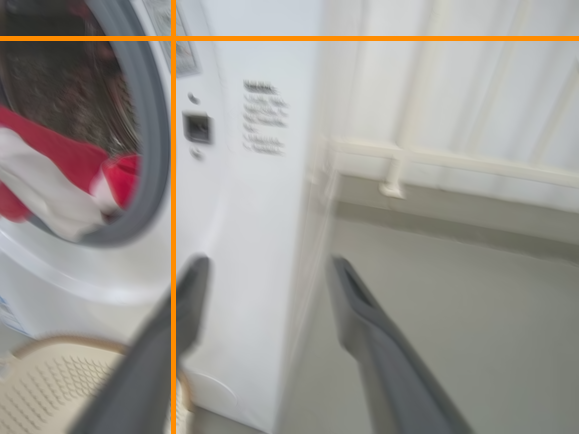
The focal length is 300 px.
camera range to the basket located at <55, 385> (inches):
17
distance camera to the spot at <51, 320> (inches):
18
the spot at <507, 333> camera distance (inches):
27
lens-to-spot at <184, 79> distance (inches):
9
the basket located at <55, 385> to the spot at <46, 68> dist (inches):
23
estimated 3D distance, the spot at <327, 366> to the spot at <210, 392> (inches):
10
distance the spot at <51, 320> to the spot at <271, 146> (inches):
20
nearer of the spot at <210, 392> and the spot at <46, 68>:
spot at <210, 392>
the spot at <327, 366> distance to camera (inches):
23
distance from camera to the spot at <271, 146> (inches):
9
